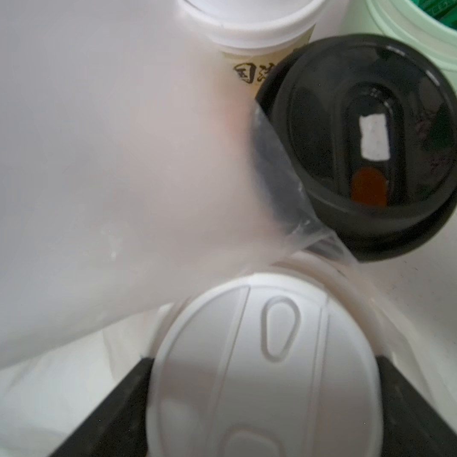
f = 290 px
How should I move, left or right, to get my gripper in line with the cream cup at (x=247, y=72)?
left

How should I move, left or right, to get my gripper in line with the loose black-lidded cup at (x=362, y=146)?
right

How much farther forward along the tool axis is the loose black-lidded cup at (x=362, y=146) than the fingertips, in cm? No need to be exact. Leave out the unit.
4

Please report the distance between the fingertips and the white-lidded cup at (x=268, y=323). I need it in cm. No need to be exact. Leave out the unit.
2

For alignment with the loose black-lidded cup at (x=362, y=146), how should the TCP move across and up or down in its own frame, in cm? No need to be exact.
3 to the right / 6 up

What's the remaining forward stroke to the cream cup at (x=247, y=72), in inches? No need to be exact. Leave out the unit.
4

